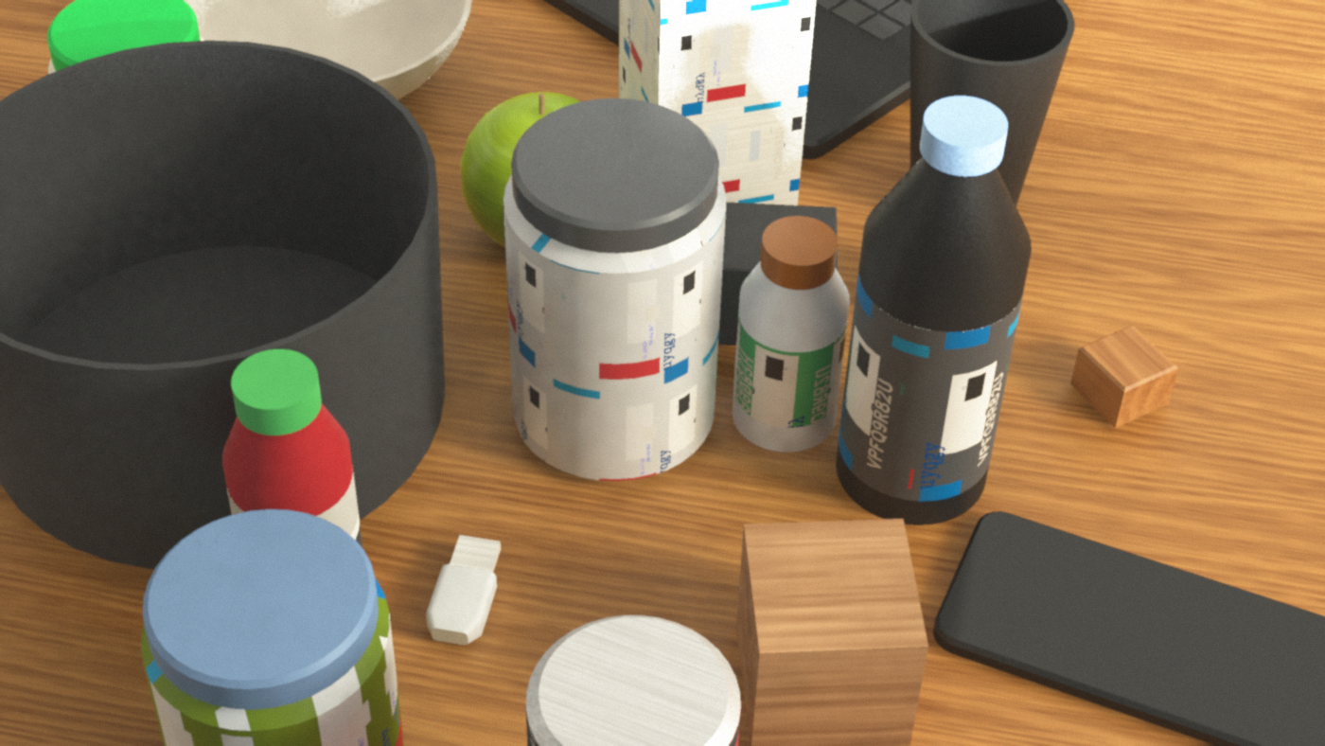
**Find which of the jar at 270,637 and the bottle at 790,338 lies farther from the camera.
A: the bottle B: the jar**
A

**Quick sanity check: the block at 1123,376 more than 200 centimetres out from the camera?
A: Yes B: No**
B

**What depth would a depth sensor at the camera report for the surface at 211,215?
A: 93.3 centimetres B: 61.5 centimetres**
A

**Need depth of the surface at 1313,68 from the camera.
A: 186.4 centimetres B: 107.0 centimetres**
B

**quick check: the surface at 356,141 or the surface at 149,589 closer to cam?
A: the surface at 356,141 B: the surface at 149,589**
B

**Depth to the surface at 687,82, please.
A: 55.9 centimetres B: 87.6 centimetres C: 35.7 centimetres**
B

**How do the surface at 353,433 and the surface at 983,40 compare, which is closer to the camera?
A: the surface at 353,433 B: the surface at 983,40**
A

**From the block at 1123,376, how far is the bottle at 790,338?
A: 7.2 centimetres B: 15.3 centimetres C: 22.4 centimetres D: 10.5 centimetres**
B

